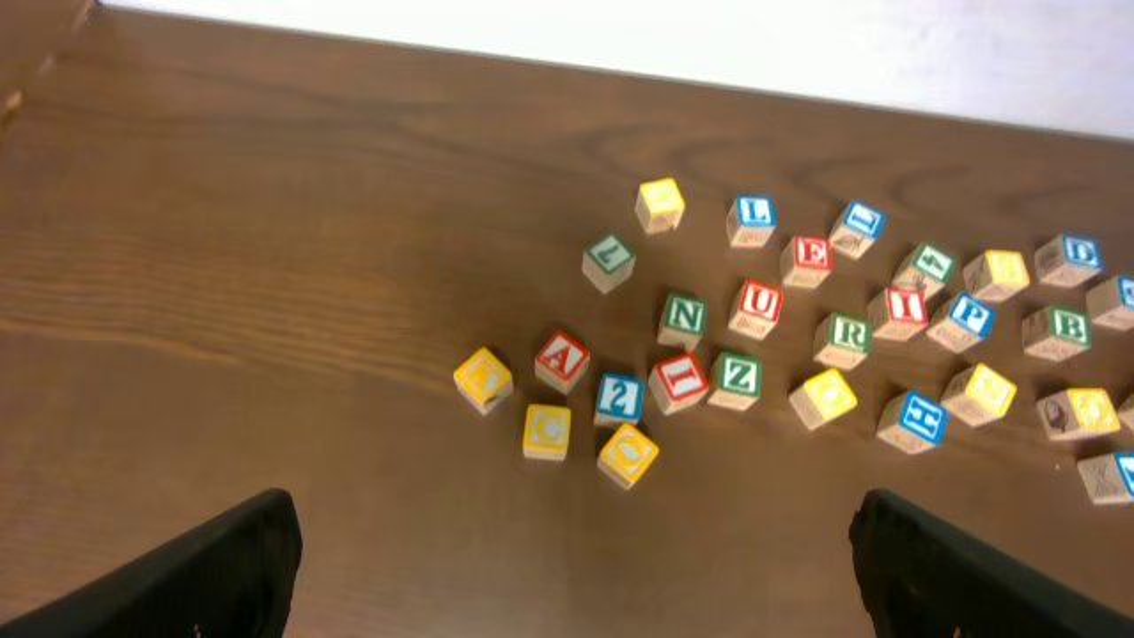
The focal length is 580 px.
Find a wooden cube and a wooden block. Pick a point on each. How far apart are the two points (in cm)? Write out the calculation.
Wooden cube: at (915, 417), depth: about 40.2 cm
Wooden block: at (978, 396), depth: about 41.2 cm
Difference across the image: about 5.4 cm
Depth difference = 41.2 - 40.2 = 1.0 cm
Straight-line distance = sqrt(difference across the image^2 + depth difference^2) = sqrt(5.4^2 + 1.0^2) = 5.5 cm
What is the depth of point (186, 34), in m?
0.57
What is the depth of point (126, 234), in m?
0.47
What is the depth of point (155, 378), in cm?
41.8
